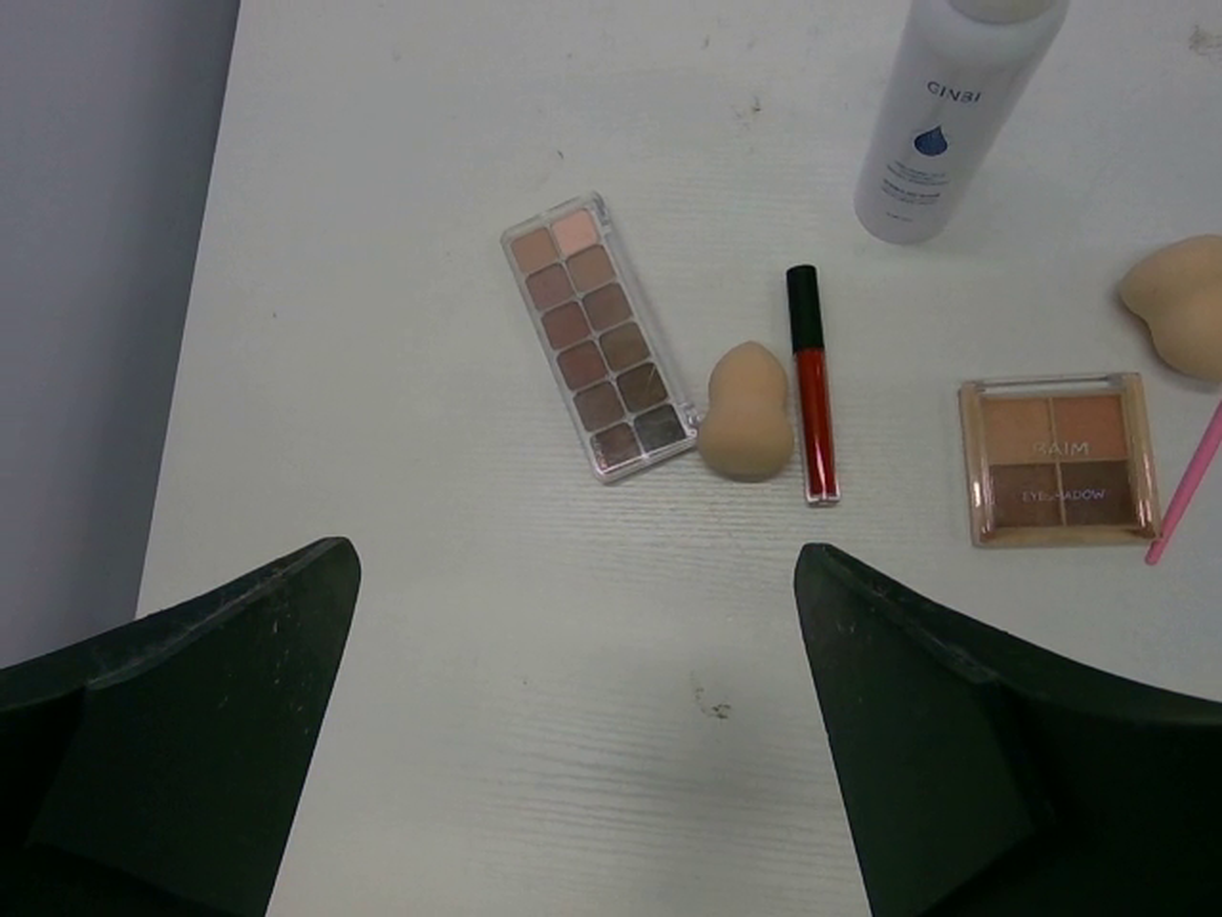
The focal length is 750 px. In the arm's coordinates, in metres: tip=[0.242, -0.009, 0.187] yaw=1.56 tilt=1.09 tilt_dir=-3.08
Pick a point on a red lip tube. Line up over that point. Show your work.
Red lip tube: at (804, 277)
Where the gripper would land: (653, 591)
Offset right in the image: about 0.069 m
Offset up in the image: about 0.133 m
Image right, in the arm's axes = (cos(yaw), sin(yaw)) = (cos(1.56), sin(1.56)) = (0.011, 1.000)
Image up, in the arm's axes = (-sin(yaw), cos(yaw)) = (-1.000, 0.011)
Move = offset right * image right + offset up * image up = 0.069 * (0.011, 1.000) + 0.133 * (-1.000, 0.011) = (-0.132, 0.070) m
New position = tip + move = (0.242, -0.009) + (-0.132, 0.070) = (0.110, 0.061) m
Distance to move = sqrt((-0.132)^2 + 0.070^2) = 0.149 m
Lined up already (within 0.02 m)? 0.149 >= 0.02, so no
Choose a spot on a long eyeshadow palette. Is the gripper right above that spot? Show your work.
Long eyeshadow palette: at (631, 409)
Where the gripper would land: (653, 591)
Offset right in the image: about -0.008 m
Offset up in the image: about 0.080 m
Image right, in the arm's axes = (cos(yaw), sin(yaw)) = (cos(1.56), sin(1.56)) = (0.011, 1.000)
Image up, in the arm's axes = (-sin(yaw), cos(yaw)) = (-1.000, 0.011)
Move = offset right * image right + offset up * image up = -0.008 * (0.011, 1.000) + 0.080 * (-1.000, 0.011) = (-0.080, -0.007) m
New position = tip + move = (0.242, -0.009) + (-0.080, -0.007) = (0.162, -0.016) m
Distance to move = sqrt((-0.080)^2 + (-0.007)^2) = 0.080 m
Lined up (within 0.02 m)? 0.080 >= 0.02, so no
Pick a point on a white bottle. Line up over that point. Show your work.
White bottle: at (969, 58)
Where the gripper would land: (653, 591)
Offset right in the image: about 0.105 m
Offset up in the image: about 0.148 m
Image right, in the arm's axes = (cos(yaw), sin(yaw)) = (cos(1.56), sin(1.56)) = (0.011, 1.000)
Image up, in the arm's axes = (-sin(yaw), cos(yaw)) = (-1.000, 0.011)
Move = offset right * image right + offset up * image up = 0.105 * (0.011, 1.000) + 0.148 * (-1.000, 0.011) = (-0.147, 0.107) m
New position = tip + move = (0.242, -0.009) + (-0.147, 0.107) = (0.095, 0.098) m
Distance to move = sqrt((-0.147)^2 + 0.107^2) = 0.182 m
Lined up already (within 0.02 m)? 0.182 >= 0.02, so no
